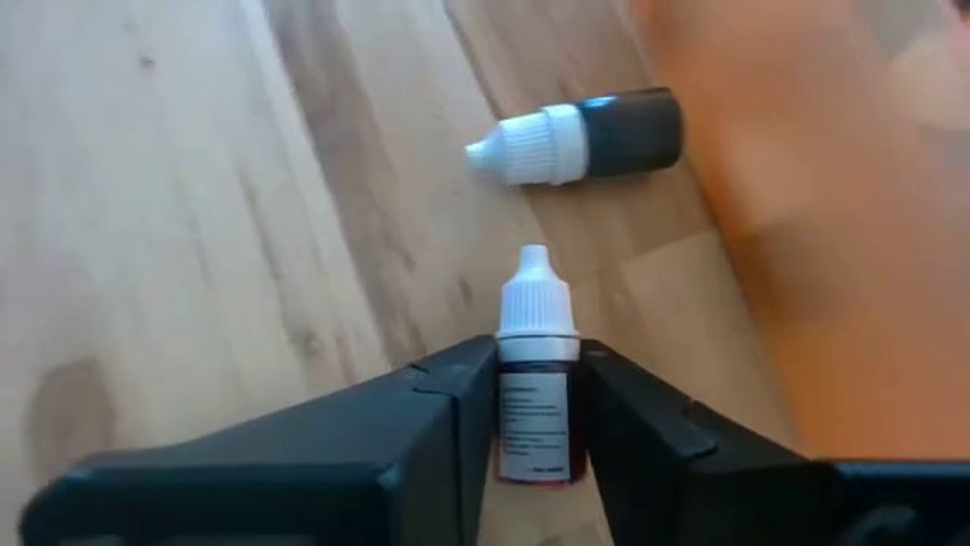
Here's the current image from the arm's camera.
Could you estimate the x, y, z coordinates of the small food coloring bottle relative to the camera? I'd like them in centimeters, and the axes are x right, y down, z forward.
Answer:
[0.7, 2.3, 9.1]
